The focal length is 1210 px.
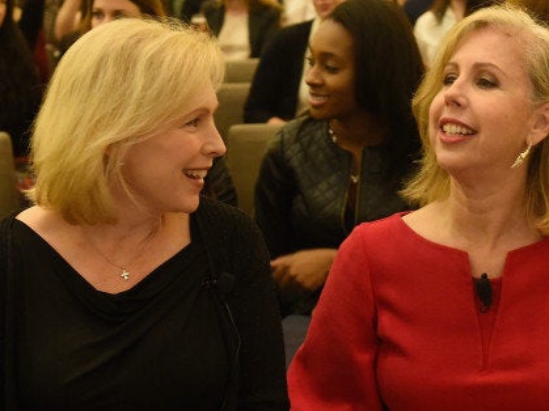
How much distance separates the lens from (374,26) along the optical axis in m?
3.20

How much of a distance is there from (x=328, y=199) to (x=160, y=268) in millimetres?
1083

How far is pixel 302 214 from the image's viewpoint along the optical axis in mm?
3152

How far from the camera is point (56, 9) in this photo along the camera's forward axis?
21.9 feet

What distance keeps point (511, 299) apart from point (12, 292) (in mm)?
849

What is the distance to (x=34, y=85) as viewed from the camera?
4375mm

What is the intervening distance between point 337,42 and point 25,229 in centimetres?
135

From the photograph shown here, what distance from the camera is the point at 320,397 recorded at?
219cm

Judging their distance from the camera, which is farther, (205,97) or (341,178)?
(341,178)

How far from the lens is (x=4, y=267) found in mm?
2047

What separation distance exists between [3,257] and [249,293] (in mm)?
424

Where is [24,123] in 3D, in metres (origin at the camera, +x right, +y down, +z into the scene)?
(-0.88, -0.29, 4.27)

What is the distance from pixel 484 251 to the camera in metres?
2.16

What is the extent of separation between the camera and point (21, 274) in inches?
80.8

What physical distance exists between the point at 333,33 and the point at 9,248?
1.41 metres

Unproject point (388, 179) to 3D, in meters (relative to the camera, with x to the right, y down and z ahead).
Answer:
(0.29, -0.07, 3.10)

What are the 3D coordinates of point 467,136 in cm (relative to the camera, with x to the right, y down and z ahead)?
(34, -12, 212)

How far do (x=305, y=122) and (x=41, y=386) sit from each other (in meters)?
1.45

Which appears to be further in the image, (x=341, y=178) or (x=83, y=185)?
(x=341, y=178)

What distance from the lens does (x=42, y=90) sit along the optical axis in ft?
14.5
